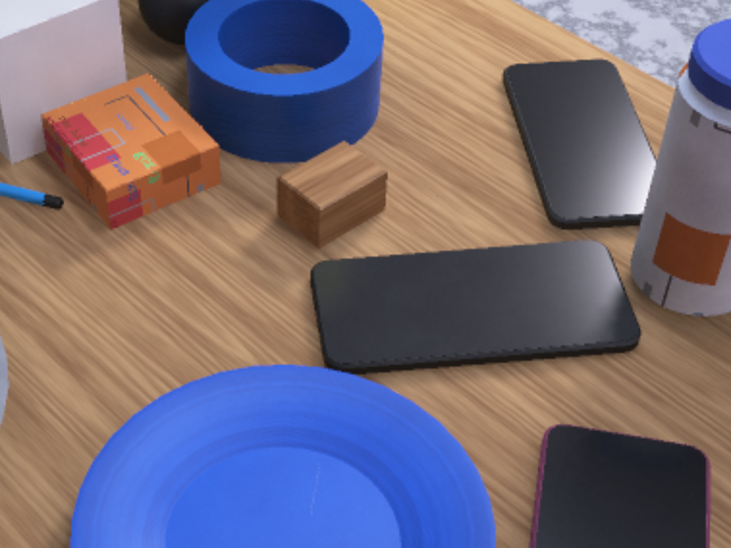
[INFO] the spot at x=668, y=199 camera range (centimeters): 65.3
[INFO] additional distance the spot at x=552, y=103 beyond the spot at x=699, y=190 (centimeters): 16.6
[INFO] Euclidean distance the box at x=16, y=27 to the spot at x=699, y=190 (centimeters): 35.8
[INFO] distance camera to the spot at x=56, y=205 (centimeters): 72.8
[INFO] the box at x=16, y=27 camera distance (centimeters): 70.8
[INFO] the spot at x=363, y=54 distance to camera (centimeters): 76.2
[INFO] the spot at x=342, y=136 depth value (centimeters): 76.9
[INFO] the spot at x=236, y=126 observed depth (centimeters): 75.6
